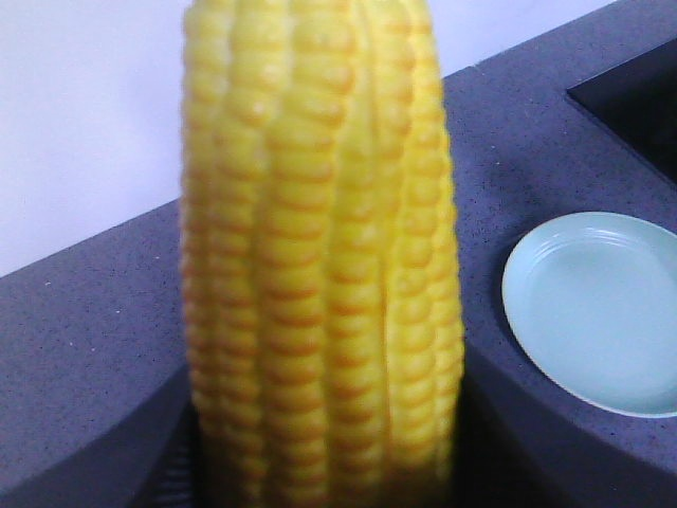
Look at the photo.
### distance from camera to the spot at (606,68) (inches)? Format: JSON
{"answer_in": 25.6}

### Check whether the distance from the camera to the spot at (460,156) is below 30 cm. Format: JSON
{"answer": false}

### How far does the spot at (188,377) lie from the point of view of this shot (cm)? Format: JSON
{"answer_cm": 9.6}

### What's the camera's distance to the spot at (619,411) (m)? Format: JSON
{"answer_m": 0.415}

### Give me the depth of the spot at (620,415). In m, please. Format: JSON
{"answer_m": 0.427}

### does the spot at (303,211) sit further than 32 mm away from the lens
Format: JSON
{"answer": true}

